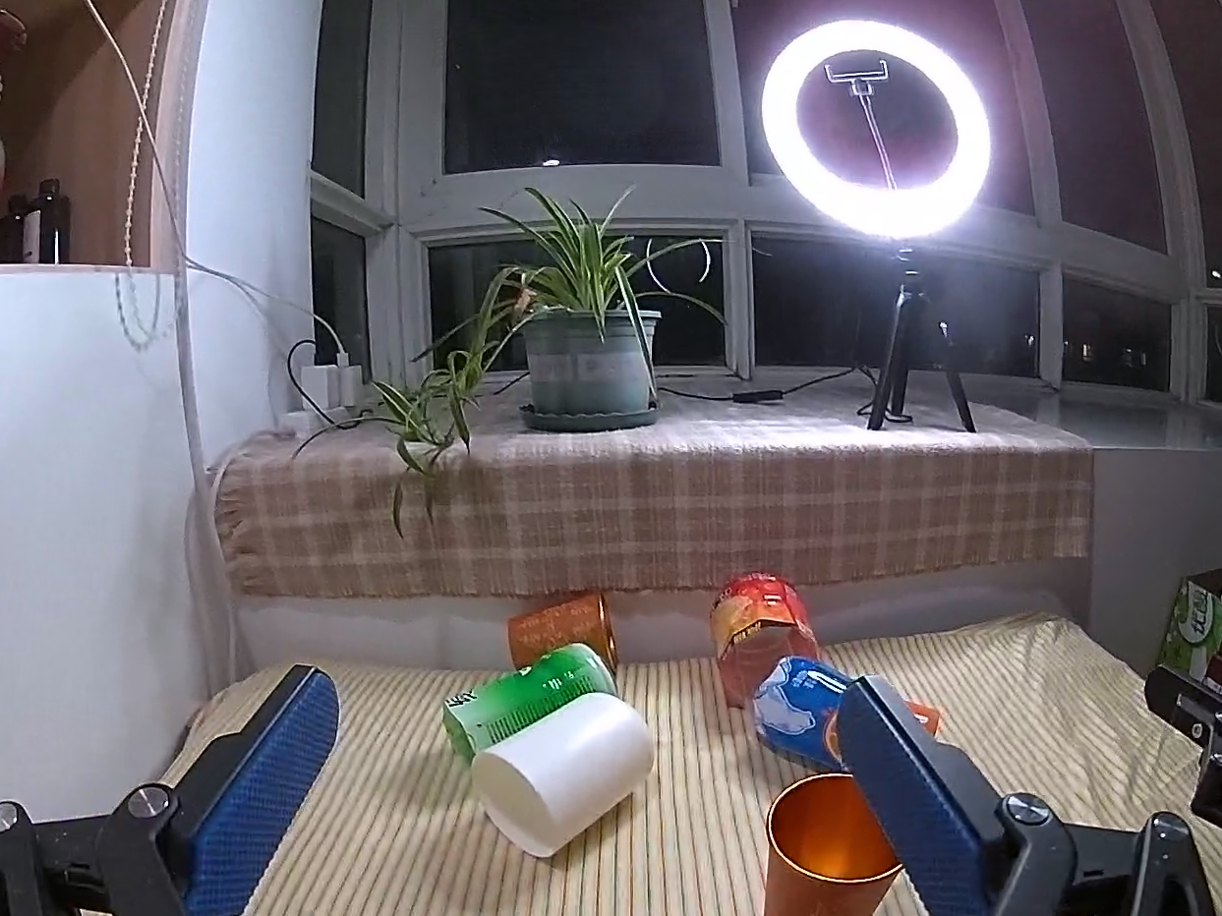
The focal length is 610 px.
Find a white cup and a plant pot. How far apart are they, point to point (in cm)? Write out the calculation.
White cup: pixel (565, 783), depth ≈ 30.0 cm
Plant pot: pixel (590, 366), depth ≈ 57.2 cm
Offset in the image plane ≈ 28.3 cm
Depth offset = 57.2 - 30.0 = 27.2 cm
Distance = √(offset in the image plane² + depth offset²) = √(28.3² + 27.2²) = 39.3 cm
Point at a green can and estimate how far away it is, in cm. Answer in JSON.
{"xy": [531, 695], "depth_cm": 39.1}
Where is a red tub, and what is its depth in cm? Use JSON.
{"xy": [762, 631], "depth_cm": 42.2}
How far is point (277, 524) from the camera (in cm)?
51.4
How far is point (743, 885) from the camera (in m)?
0.28
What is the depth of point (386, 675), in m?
0.51
